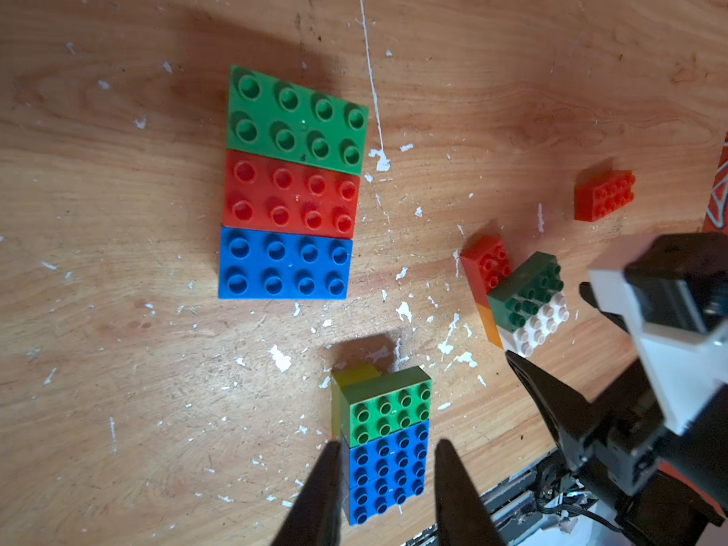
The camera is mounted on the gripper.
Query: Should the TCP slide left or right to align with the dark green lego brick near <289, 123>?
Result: left
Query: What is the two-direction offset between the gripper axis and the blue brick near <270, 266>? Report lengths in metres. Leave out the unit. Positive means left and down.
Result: +0.057, -0.021
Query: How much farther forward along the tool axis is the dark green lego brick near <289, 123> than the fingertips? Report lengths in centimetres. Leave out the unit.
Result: 9.8
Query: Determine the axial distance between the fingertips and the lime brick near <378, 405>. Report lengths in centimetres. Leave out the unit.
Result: 9.0
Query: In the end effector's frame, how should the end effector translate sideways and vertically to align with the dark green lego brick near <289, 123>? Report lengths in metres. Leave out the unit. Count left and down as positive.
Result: +0.045, -0.080
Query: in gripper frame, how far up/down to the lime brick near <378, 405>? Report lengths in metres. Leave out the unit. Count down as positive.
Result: +0.078
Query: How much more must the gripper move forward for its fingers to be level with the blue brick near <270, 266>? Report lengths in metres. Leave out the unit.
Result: 0.080
